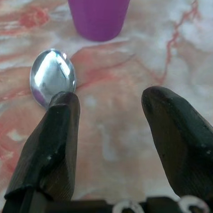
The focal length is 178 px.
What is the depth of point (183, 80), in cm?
17.0
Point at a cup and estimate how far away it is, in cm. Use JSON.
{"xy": [98, 18], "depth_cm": 16.2}
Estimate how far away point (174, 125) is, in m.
0.07
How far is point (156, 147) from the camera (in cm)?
9.1
